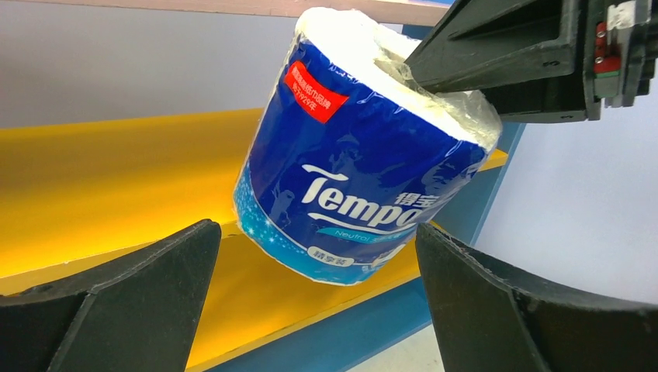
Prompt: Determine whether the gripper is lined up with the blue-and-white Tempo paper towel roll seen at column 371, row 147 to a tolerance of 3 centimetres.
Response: no

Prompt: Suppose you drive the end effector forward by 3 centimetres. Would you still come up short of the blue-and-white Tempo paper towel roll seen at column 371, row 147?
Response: no

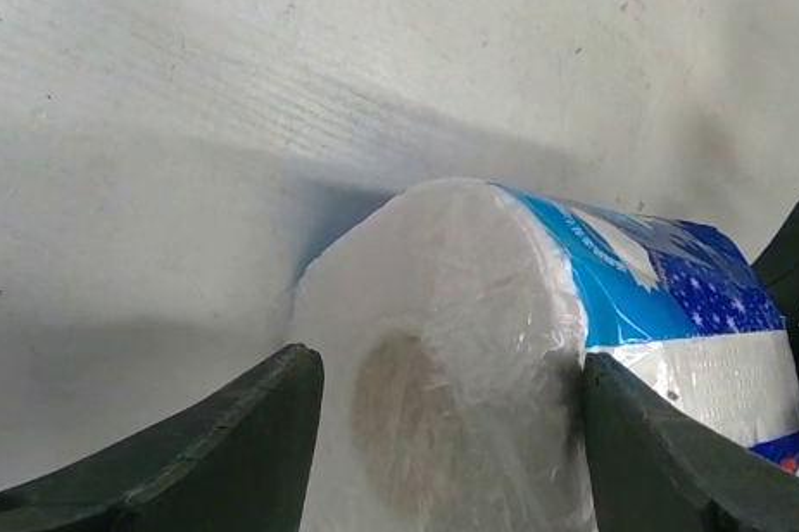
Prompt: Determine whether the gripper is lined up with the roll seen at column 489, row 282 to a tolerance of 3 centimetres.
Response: yes

